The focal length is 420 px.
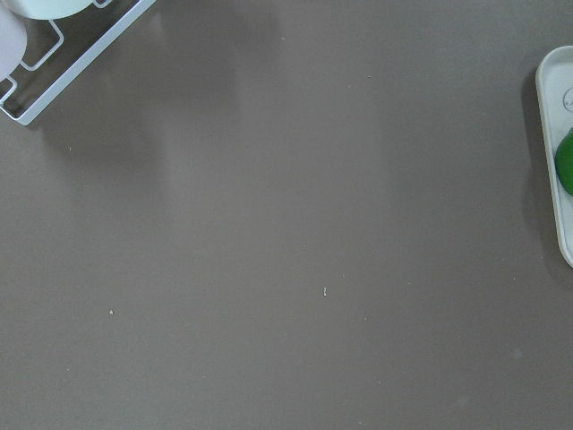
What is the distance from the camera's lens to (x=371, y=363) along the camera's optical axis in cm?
35.8

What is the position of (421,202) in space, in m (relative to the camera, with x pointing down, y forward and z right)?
(-0.014, 0.379, 0.122)

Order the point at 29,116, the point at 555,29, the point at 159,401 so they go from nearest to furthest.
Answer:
the point at 159,401 → the point at 29,116 → the point at 555,29

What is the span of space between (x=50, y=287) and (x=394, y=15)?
40.2cm

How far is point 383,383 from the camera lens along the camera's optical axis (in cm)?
35.7

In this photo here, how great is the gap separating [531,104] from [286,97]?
0.766 ft

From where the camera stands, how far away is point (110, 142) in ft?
1.231

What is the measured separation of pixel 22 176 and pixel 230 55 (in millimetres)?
216

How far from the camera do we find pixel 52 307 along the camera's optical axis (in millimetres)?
354

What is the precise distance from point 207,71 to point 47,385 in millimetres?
306

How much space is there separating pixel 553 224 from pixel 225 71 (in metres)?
0.335

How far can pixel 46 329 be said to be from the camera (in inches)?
13.84

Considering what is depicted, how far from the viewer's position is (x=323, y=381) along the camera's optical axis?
35.5cm

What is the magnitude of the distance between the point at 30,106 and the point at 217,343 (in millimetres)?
270

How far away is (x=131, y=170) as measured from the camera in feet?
1.223

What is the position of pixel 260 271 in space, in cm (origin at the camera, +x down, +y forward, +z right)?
(4.8, 36.5, -2.3)

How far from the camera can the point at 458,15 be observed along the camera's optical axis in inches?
15.98

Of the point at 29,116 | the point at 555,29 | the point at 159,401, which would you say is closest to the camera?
the point at 159,401

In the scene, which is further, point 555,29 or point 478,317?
point 555,29

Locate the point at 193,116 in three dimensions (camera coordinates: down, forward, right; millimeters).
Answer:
(-92, 382, -85)

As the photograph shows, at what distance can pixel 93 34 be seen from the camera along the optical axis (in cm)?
38.5
